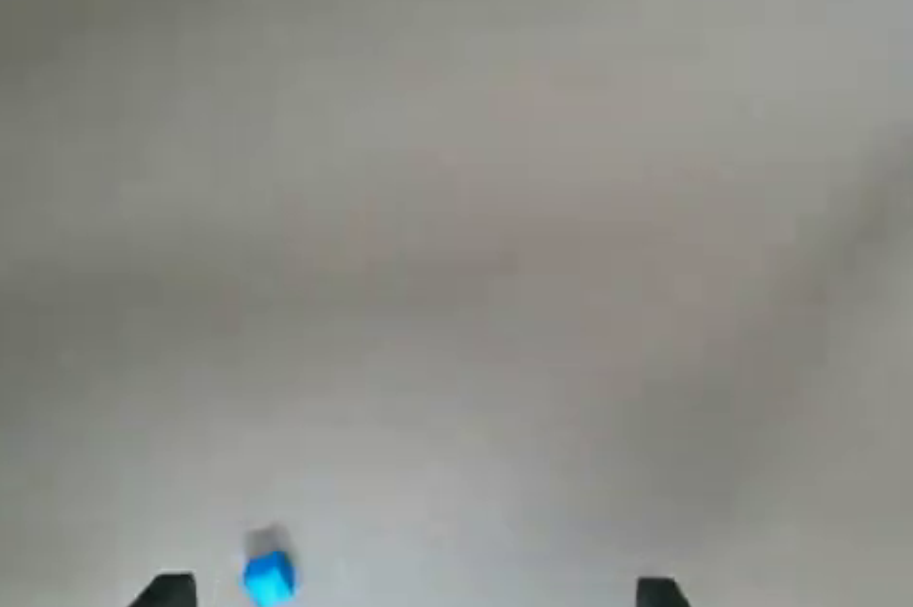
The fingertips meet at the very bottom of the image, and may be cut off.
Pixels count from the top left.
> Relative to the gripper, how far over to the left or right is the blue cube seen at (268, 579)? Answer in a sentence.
Lining my fingers up with the blue cube seen at (268, 579) takes a sideways move of 9.6 centimetres to the left.
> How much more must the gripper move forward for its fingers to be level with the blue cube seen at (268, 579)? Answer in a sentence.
The approach depth from the fingertips to the blue cube seen at (268, 579) is about 21.9 centimetres.
